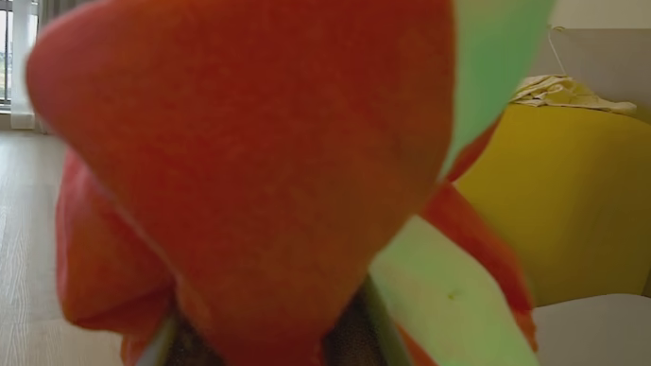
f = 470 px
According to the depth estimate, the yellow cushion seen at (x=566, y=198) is 95.1 cm from the camera.
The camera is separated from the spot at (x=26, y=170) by 213.8 cm.
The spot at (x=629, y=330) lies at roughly 74.5 cm from the camera.
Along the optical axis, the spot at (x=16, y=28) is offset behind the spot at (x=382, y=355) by 277.4 cm.
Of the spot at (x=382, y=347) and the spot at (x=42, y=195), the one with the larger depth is the spot at (x=42, y=195).
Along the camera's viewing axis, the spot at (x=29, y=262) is 135.1 cm out.
